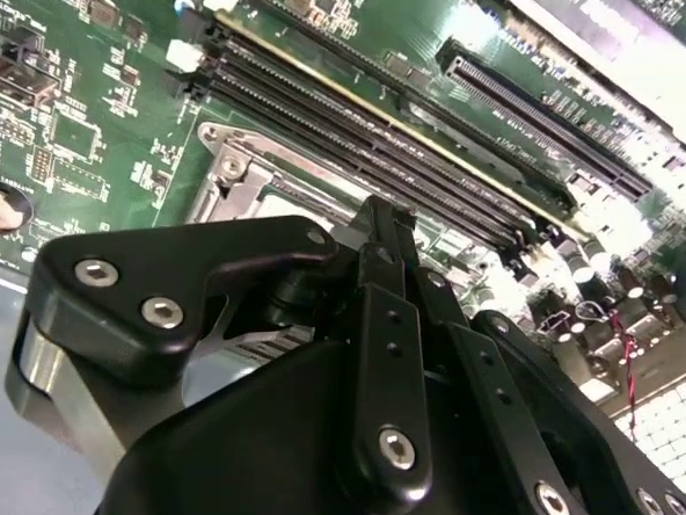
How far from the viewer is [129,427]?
66 mm

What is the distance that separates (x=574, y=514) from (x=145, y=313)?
7.0 cm

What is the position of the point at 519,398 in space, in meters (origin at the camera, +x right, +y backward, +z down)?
(0.033, -0.086, 0.027)

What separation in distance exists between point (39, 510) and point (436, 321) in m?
0.337

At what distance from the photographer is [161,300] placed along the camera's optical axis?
74mm

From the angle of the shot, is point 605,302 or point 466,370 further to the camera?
point 605,302

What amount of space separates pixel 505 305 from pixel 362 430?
0.555ft

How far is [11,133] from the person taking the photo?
17.6cm

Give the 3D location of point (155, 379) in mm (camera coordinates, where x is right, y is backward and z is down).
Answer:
(-29, -71, 19)

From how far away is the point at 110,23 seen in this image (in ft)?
0.480

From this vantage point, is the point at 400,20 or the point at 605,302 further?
the point at 605,302

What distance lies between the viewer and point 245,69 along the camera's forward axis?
150 mm

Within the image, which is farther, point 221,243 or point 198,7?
point 198,7

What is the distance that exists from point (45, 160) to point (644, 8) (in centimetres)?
20.1

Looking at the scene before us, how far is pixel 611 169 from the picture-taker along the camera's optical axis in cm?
15.8

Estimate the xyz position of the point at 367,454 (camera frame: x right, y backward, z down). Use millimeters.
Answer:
(3, -61, 26)

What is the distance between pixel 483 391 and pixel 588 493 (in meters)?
0.028

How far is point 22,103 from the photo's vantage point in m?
0.153

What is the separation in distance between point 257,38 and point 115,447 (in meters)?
0.099

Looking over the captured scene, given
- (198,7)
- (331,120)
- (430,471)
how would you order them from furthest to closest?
(331,120), (198,7), (430,471)

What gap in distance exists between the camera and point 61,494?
0.311 metres

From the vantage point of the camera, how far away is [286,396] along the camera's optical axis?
0.073m

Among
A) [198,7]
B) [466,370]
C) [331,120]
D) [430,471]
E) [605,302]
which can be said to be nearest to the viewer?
[430,471]
